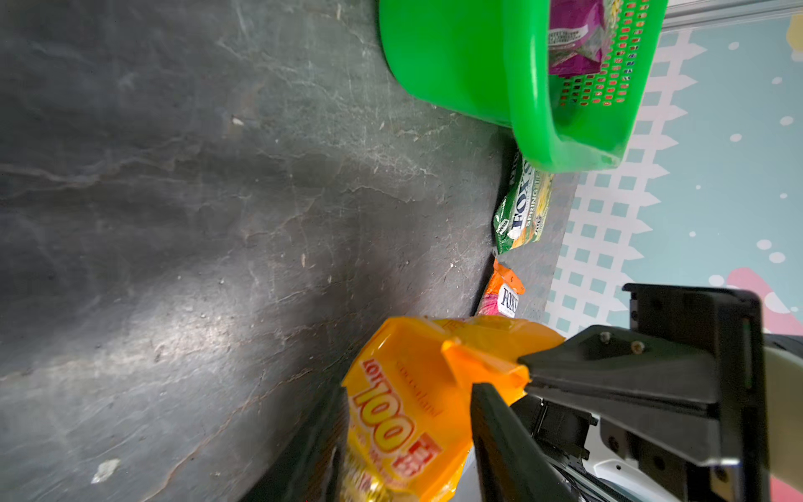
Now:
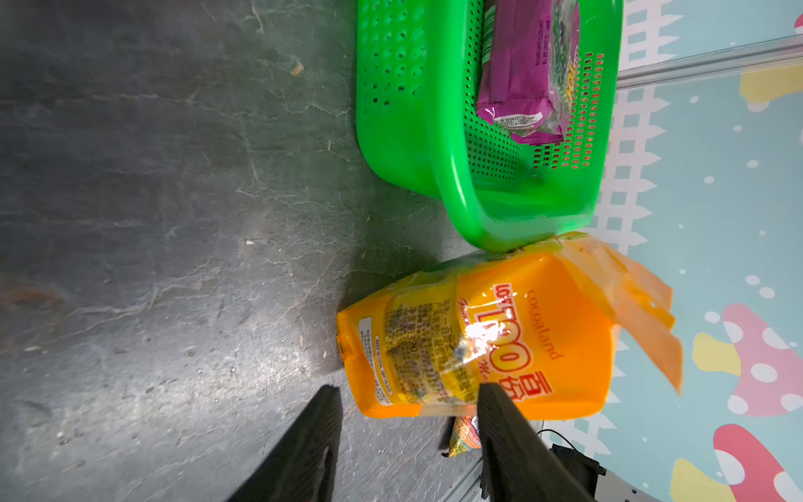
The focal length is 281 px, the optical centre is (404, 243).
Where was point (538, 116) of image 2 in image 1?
[584, 30]
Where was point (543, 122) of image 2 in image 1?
[586, 41]
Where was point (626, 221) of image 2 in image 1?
[640, 181]
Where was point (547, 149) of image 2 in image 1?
[578, 83]
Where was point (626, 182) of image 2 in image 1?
[645, 138]
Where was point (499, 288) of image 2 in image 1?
moved
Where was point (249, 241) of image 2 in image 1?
[236, 119]
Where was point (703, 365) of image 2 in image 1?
hidden
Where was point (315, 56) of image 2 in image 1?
out of view
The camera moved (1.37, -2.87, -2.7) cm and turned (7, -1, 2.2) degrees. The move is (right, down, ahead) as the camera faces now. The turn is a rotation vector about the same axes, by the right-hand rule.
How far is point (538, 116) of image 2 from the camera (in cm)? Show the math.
In image 1: (584, 30)
Lens distortion: small, but non-square pixels can throw off triangulation
Depth ≈ 28.1 cm
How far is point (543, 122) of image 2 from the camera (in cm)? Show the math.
In image 1: (586, 41)
Lens distortion: small, but non-square pixels can throw off triangulation
Depth ≈ 29.8 cm
